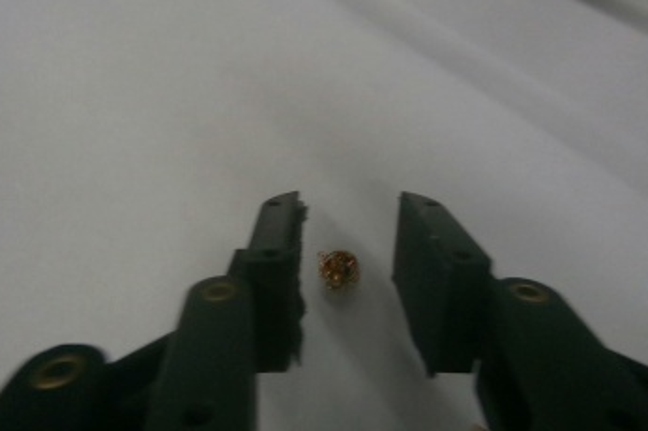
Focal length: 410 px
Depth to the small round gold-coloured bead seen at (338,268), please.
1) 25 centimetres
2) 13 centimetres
2) 13 centimetres
